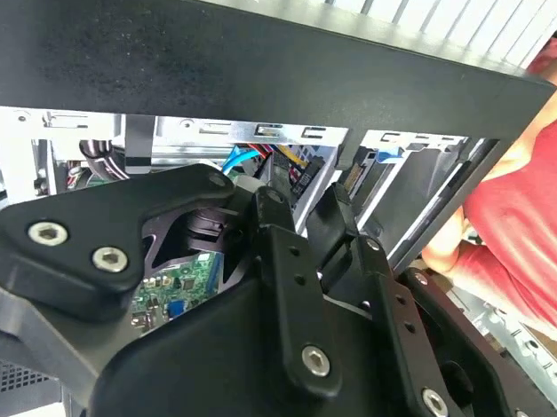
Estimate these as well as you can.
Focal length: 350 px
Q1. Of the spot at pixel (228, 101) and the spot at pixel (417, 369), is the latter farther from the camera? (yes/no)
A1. No.

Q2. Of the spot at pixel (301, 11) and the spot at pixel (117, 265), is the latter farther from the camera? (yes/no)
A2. No.

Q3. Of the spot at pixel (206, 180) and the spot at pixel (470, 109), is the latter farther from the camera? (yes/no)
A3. Yes.

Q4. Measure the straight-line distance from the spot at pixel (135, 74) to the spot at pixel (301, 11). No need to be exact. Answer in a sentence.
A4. The distance is about 7cm.

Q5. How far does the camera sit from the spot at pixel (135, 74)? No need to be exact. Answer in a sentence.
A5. The camera is 10cm from the spot at pixel (135, 74).

